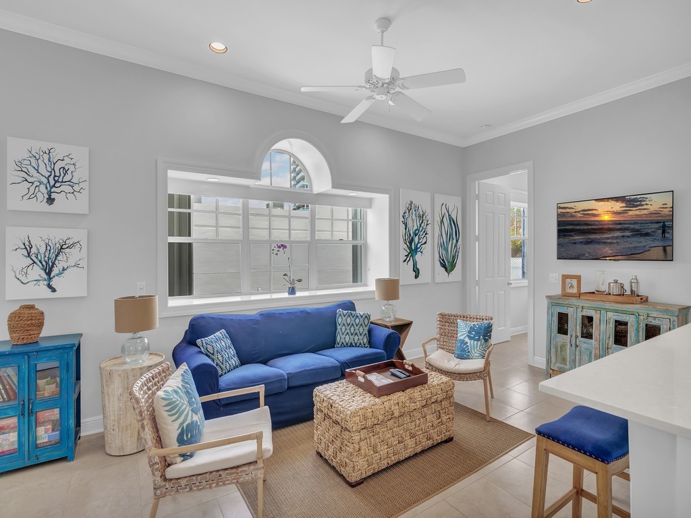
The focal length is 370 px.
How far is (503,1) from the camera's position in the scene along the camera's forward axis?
2.49 meters

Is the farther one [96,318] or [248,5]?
[96,318]

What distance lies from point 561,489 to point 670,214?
115 inches

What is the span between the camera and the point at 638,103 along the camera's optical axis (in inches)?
148

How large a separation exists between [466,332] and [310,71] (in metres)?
2.90

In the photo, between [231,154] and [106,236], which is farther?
[231,154]

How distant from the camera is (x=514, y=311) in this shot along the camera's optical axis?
248 inches

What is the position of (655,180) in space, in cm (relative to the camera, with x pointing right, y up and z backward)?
(311, 79, -367)

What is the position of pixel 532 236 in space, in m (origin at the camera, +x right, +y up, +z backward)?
(2.38, 0.29, -4.65)

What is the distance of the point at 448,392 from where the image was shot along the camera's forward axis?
272 centimetres

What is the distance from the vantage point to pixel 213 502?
2148 millimetres

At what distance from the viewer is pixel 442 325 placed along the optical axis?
3.94 metres

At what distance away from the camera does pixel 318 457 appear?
2.60 metres

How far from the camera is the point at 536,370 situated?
4477mm

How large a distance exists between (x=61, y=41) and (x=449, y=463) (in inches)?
169

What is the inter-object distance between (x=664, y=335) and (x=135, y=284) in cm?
382

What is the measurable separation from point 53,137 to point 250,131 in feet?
5.35

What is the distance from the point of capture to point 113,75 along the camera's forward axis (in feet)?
10.1

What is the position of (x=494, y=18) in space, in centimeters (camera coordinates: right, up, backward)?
(109, 176, -268)

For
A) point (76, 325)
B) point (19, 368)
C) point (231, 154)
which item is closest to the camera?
point (19, 368)

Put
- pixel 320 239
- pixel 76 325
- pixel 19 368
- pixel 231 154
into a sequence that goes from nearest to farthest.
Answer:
1. pixel 19 368
2. pixel 76 325
3. pixel 231 154
4. pixel 320 239

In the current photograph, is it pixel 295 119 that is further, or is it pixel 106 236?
pixel 295 119

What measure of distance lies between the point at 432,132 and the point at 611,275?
2.83 m
